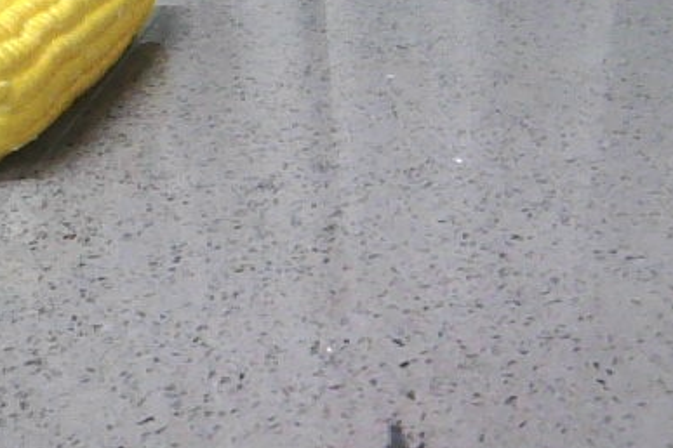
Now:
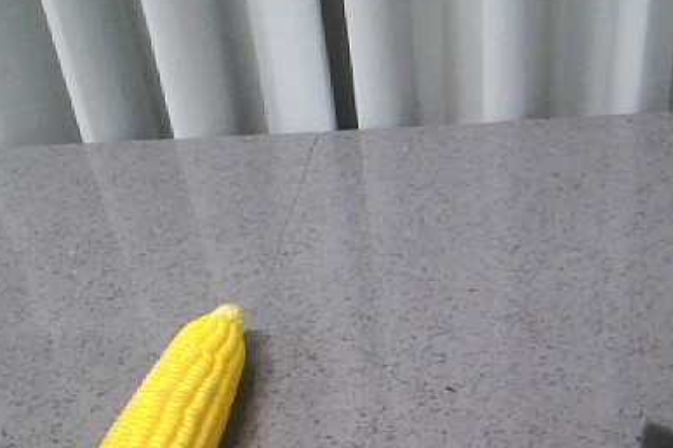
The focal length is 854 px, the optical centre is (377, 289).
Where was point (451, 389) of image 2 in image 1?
[402, 48]
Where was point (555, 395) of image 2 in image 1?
[526, 51]
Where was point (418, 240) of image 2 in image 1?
out of view
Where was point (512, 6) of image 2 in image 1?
out of view
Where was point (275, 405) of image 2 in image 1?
[188, 55]
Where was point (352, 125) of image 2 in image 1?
out of view
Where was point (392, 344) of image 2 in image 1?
[335, 17]
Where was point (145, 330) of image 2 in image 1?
hidden
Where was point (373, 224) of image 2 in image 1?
out of view
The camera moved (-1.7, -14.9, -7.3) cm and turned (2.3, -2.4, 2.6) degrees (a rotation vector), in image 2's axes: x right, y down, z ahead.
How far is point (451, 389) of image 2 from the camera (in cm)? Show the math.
Same point in image 1: (402, 48)
Lens distortion: small
Corrected for the turn = (402, 48) rotated by (-2.3, 2.4, -2.6) degrees = (427, 83)
Parallax in y = 83 - 389 = -306 px
Pixels from centre = 83 - 289 = -206 px
Depth = (focal length * move down - pixels from centre * move ahead) / parallax = (854 * (-14.9) - (-206) * (-7.3)) / (-306) = (-12724.6 - 1503.8) / (-306) = -14228.4 / (-306) = 46.5 cm
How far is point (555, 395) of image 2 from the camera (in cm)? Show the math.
Same point in image 1: (526, 51)
Lens distortion: small
Corrected for the turn = (526, 51) rotated by (-2.3, 2.4, -2.6) degrees = (551, 79)
Parallax in y = 79 - 395 = -316 px
Pixels from centre = 79 - 289 = -210 px
Depth = (focal length * move down - pixels from centre * move ahead) / parallax = (854 * (-14.9) - (-210) * (-7.3)) / (-316) = (-12724.6 - 1533) / (-316) = -14257.6 / (-316) = 45.1 cm
